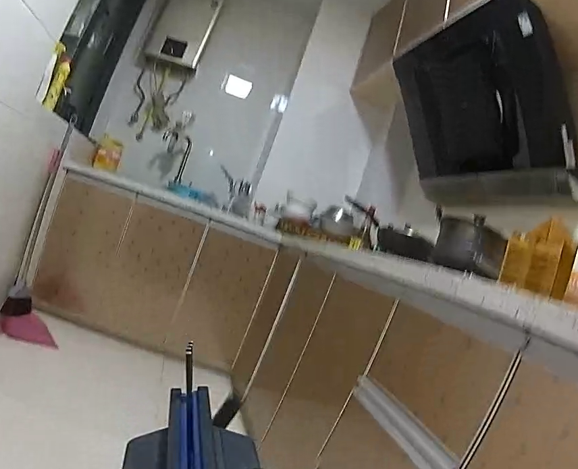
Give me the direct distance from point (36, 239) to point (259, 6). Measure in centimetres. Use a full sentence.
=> A straight line from point (36, 239) to point (259, 6) would be 202.8 centimetres long.
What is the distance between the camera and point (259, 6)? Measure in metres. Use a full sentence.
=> Point (259, 6) lies at roughly 2.500 metres from the camera.
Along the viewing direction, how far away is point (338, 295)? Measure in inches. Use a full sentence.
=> From where the picture was taken, point (338, 295) is about 48.7 inches away.
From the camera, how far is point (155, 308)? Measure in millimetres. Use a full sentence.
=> The depth of point (155, 308) is 1961 millimetres.
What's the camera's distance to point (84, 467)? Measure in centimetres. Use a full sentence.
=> Looking through the camera, point (84, 467) is about 88.1 centimetres away.
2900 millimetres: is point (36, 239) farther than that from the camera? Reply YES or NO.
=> NO.
